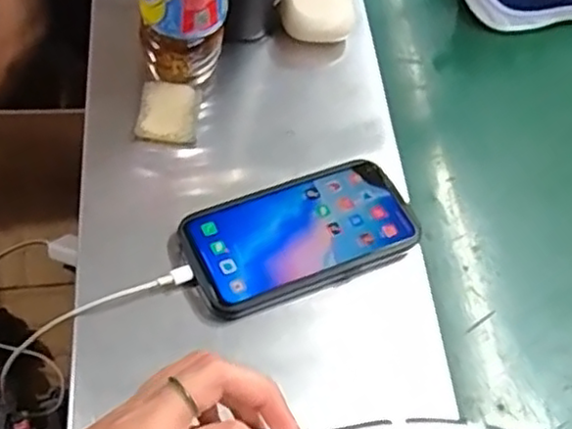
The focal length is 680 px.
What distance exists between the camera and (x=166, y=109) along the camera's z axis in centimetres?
52.0

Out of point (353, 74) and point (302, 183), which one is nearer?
point (302, 183)

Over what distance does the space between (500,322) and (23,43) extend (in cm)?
75.3

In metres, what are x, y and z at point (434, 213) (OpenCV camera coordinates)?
(0.110, 0.000, 0.530)

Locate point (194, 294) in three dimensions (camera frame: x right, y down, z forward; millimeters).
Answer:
(-64, 55, 461)

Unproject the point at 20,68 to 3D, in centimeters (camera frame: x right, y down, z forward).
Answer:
(-39.5, -21.7, 97.1)

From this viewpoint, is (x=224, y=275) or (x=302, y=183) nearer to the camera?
(x=224, y=275)

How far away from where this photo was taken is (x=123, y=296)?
1.414 feet

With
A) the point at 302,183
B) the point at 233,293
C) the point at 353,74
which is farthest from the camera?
the point at 353,74

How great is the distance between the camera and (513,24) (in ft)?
2.174

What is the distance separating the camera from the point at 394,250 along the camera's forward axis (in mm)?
487

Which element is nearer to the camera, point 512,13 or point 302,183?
point 302,183

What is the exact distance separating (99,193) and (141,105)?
0.247ft

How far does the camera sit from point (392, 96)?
57.5 centimetres

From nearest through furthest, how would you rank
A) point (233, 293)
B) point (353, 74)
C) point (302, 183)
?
point (233, 293) < point (302, 183) < point (353, 74)

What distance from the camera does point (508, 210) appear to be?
1.852 ft

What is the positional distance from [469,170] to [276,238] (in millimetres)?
192

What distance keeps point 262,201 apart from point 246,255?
0.147 ft

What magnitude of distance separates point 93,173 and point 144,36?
114mm

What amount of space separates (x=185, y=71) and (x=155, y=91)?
0.096 ft

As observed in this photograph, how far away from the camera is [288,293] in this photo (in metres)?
0.456

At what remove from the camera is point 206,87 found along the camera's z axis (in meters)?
0.555

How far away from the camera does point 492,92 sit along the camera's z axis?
0.623 meters
